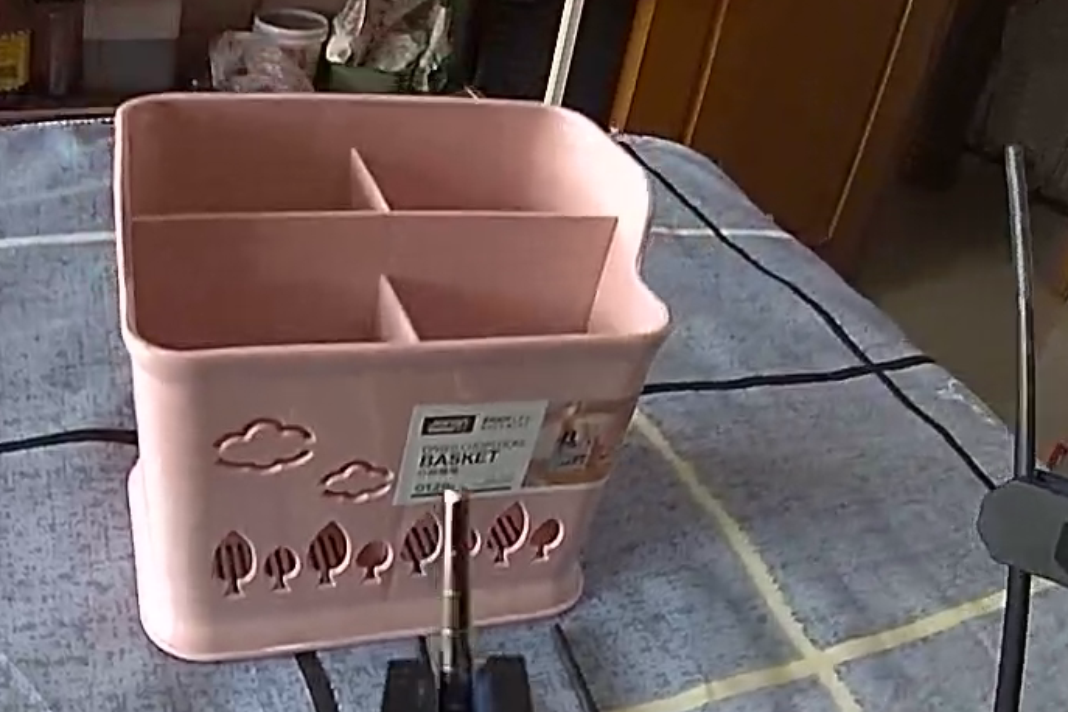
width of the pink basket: 13.7 centimetres
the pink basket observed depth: 26.0 centimetres
